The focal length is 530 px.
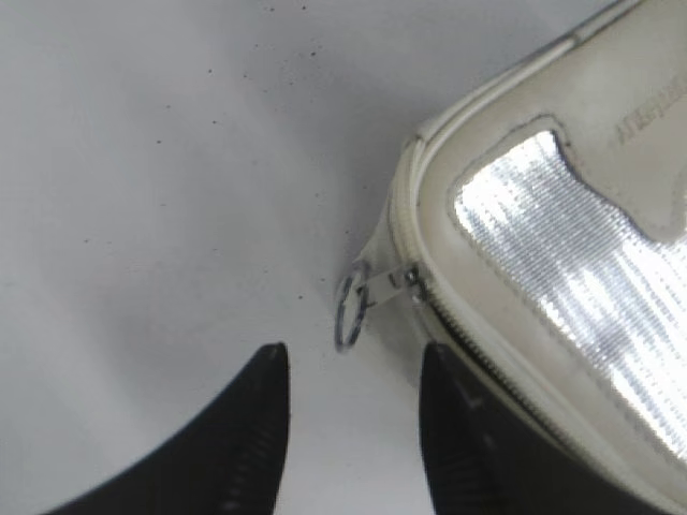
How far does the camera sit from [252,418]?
0.280 feet

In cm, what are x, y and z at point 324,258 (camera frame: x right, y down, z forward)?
(-1.0, 0.9, 27.3)

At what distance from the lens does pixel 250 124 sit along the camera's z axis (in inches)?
11.20

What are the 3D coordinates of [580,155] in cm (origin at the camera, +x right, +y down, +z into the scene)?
(7.3, -2.6, 16.3)

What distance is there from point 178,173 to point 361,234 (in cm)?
9.9

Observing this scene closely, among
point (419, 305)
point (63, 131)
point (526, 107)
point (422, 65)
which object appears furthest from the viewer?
point (422, 65)

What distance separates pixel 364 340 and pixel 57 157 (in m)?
0.177

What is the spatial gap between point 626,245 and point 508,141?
4.8 centimetres

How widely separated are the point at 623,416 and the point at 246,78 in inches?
9.41

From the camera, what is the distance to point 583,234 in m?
0.157

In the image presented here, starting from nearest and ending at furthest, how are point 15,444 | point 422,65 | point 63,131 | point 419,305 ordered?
point 419,305, point 15,444, point 63,131, point 422,65

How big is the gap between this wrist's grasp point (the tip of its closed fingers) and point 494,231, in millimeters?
60

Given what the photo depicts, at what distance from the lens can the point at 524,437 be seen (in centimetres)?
8.1

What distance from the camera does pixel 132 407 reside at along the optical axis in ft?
0.786

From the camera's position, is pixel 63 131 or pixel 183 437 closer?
pixel 183 437

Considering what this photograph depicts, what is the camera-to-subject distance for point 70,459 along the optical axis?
0.230 m

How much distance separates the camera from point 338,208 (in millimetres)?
281

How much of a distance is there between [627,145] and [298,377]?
0.171 meters

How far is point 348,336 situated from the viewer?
0.864ft

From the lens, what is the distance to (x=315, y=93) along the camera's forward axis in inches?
11.65

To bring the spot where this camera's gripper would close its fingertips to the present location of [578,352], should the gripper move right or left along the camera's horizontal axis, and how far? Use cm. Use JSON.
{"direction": "right", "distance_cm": 6.0}

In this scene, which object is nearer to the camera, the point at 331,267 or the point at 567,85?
the point at 567,85

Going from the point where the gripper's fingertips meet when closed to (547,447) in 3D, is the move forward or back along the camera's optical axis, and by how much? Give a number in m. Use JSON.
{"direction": "back", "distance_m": 0.041}

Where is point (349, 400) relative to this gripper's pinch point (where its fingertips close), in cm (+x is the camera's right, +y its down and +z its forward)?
(0.0, 4.2, 13.6)

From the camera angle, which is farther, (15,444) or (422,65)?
(422,65)

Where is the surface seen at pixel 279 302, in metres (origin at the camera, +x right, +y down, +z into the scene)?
(-0.032, 0.031, 0.263)

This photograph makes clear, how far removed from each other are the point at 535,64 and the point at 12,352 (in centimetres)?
24.2
